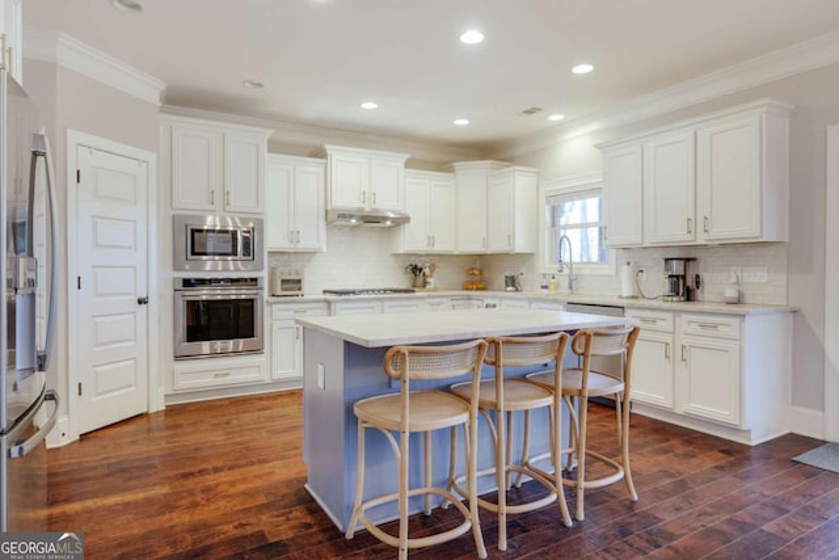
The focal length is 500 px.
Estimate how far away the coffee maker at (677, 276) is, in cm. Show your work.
Edge pixels: (679, 257), (679, 301)
Physical size ≈ 37.3 cm
Size in pixels = 301 − 257 = 44 px
Depth = focal length × physical size / size in pixels = 500 × 37.3 / 44 = 423.9 cm
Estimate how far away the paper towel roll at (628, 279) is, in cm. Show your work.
Edge pixels: (627, 260), (627, 298)
Physical size ≈ 34.8 cm
Size in pixels = 298 − 260 = 38 px
Depth = focal length × physical size / size in pixels = 500 × 34.8 / 38 = 457.9 cm
